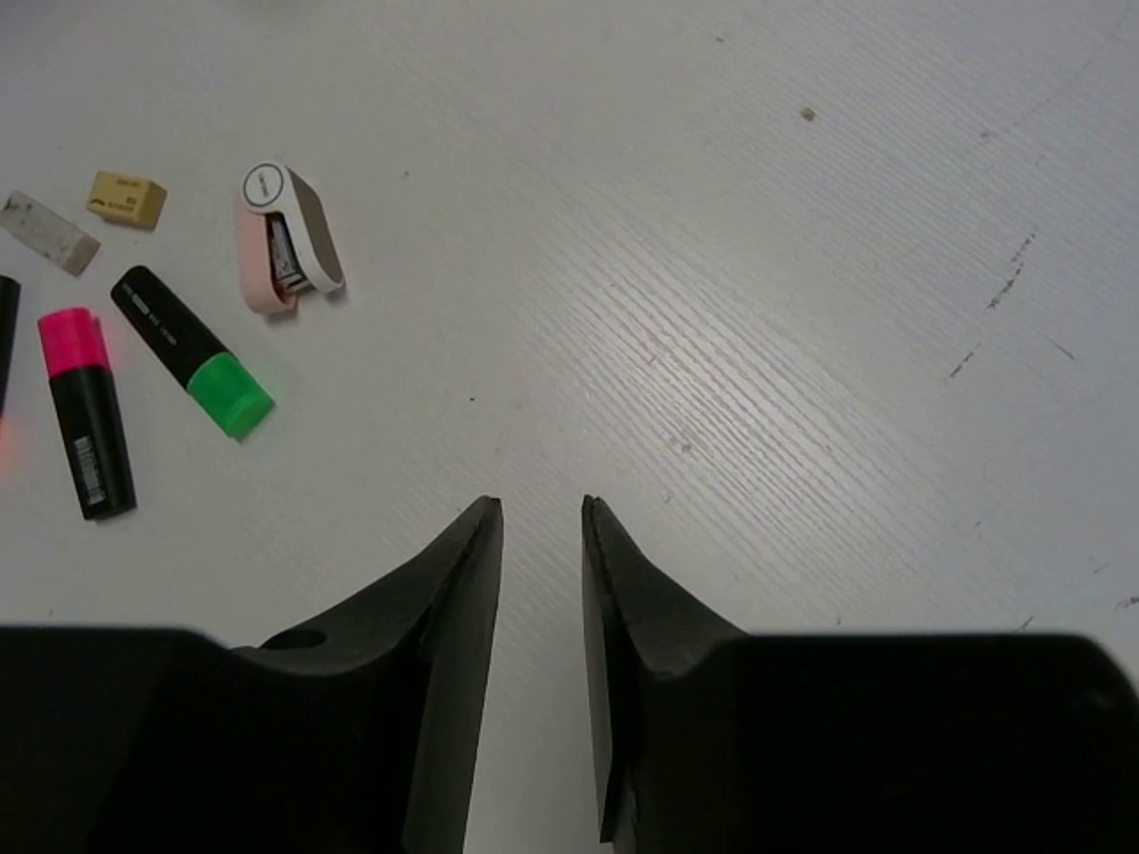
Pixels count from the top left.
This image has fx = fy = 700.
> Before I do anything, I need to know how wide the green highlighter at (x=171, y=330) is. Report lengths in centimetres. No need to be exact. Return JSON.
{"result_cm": 3}
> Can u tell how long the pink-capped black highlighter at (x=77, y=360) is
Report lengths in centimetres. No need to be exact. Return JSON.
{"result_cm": 11}
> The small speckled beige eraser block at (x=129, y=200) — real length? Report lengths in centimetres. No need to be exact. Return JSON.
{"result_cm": 4}
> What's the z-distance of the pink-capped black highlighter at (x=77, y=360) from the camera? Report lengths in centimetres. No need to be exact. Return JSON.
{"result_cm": 34}
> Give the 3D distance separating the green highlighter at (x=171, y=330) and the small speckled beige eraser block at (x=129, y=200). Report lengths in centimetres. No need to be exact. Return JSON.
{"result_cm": 8}
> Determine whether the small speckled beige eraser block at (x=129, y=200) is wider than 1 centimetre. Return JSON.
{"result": true}
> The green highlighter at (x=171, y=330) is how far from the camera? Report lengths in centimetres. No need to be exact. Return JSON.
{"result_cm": 33}
